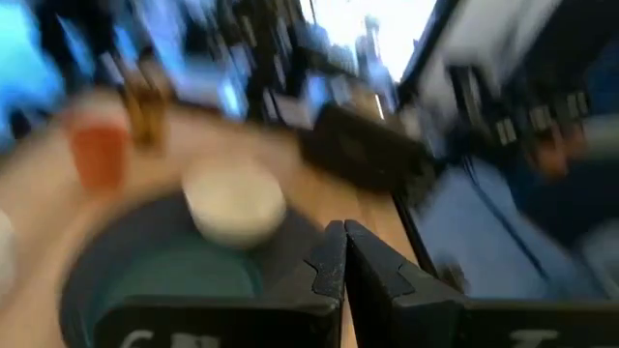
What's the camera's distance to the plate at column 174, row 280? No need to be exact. 41 cm
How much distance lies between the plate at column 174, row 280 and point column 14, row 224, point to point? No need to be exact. 23 cm
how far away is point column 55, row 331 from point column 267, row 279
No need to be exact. 25 cm
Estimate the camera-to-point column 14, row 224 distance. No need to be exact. 42 cm
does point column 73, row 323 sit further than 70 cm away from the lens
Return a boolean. False
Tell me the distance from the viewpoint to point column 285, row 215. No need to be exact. 58 cm
